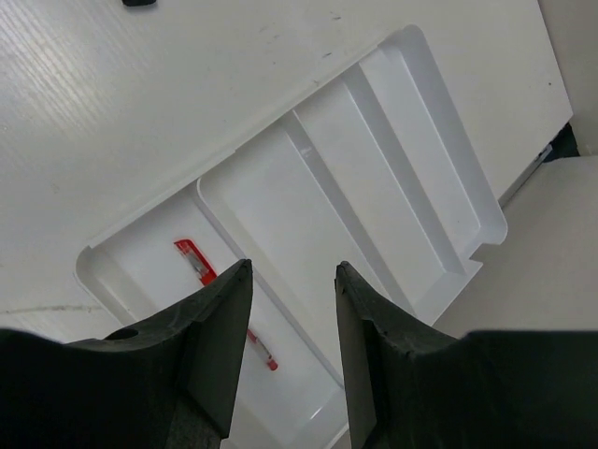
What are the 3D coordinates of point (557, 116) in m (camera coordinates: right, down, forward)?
(0.356, -0.150, 0.516)

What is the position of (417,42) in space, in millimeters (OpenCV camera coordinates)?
(107, -175, 355)

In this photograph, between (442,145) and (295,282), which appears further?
(442,145)

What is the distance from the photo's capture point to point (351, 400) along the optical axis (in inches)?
3.80

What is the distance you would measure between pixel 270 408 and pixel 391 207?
23.2 cm

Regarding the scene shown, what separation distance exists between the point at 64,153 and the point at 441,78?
1.106ft

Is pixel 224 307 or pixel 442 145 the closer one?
pixel 224 307

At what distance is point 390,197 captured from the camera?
38.9cm

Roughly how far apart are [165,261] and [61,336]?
0.292 ft

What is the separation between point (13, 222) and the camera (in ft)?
0.809

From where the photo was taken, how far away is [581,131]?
0.541 m

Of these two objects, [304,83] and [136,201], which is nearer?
[136,201]

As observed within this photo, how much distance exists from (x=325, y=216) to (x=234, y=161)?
101mm

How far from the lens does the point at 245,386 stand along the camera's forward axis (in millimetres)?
330

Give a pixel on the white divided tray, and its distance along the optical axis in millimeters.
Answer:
[411, 168], 363 millimeters

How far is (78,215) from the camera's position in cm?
26.3

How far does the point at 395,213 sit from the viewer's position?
15.50 inches

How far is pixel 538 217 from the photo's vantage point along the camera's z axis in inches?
19.48
